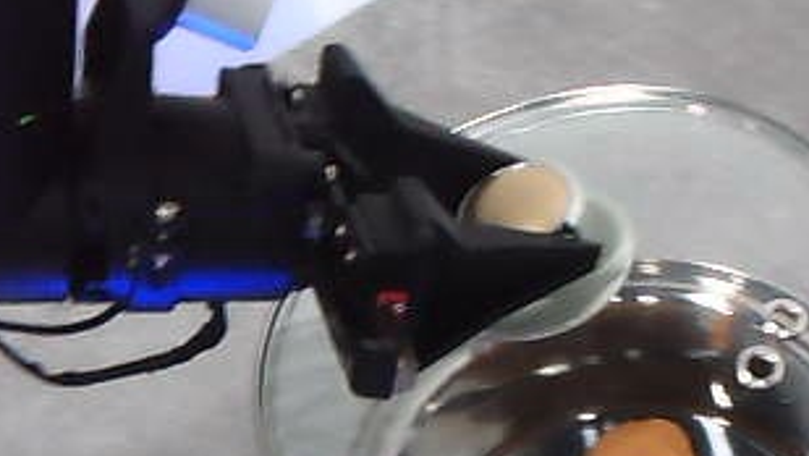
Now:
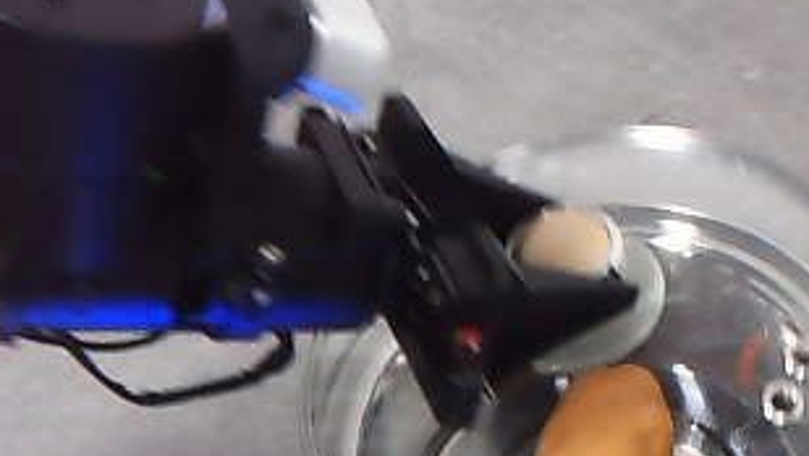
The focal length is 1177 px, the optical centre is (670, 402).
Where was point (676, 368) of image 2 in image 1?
[703, 420]
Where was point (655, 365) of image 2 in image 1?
[681, 417]
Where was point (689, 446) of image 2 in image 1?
out of view
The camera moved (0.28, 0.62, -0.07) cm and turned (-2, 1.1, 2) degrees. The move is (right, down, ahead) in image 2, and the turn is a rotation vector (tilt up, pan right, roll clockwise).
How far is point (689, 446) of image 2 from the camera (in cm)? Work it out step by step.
In image 1: out of view, so can't triangulate
Depth by eye ≈ 58.3 cm
